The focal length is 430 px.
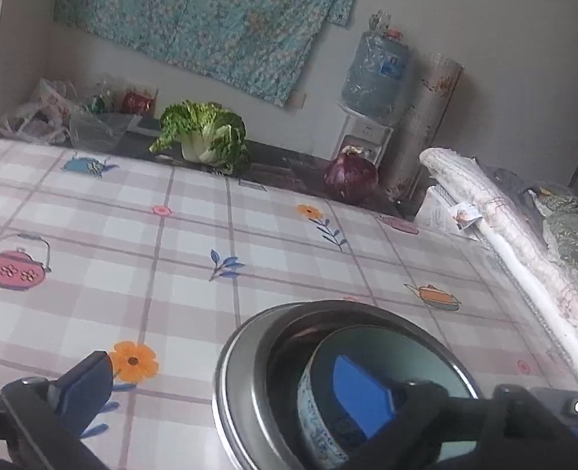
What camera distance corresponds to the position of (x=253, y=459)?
19.5 centimetres

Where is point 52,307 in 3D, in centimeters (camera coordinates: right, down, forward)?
(-17.5, 5.3, 28.5)

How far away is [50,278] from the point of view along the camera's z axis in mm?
309

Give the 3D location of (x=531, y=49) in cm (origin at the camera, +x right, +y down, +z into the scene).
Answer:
(146.0, -108.4, 208.0)

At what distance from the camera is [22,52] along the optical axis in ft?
4.83

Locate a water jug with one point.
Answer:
(375,70)

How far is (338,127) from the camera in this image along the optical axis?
6.795 feet

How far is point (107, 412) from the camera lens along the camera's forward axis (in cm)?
23.2

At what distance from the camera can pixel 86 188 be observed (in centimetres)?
44.5

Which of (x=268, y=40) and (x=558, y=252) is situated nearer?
(x=558, y=252)

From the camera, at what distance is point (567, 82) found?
85.19 inches

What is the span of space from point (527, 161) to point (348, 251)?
2441 mm

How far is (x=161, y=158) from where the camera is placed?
27.78 inches

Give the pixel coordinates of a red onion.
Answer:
(349,176)

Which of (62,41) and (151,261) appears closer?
(151,261)

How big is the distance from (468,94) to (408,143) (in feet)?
1.63

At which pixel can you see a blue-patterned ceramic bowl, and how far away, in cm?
[317,418], 20.0 cm

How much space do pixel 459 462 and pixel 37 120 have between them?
196.4 centimetres

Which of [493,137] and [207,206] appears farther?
[493,137]

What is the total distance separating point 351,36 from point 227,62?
64.2 centimetres

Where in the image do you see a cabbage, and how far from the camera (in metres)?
(205, 134), 0.691 metres

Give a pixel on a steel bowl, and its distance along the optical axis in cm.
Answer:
[248,371], 23.1 cm
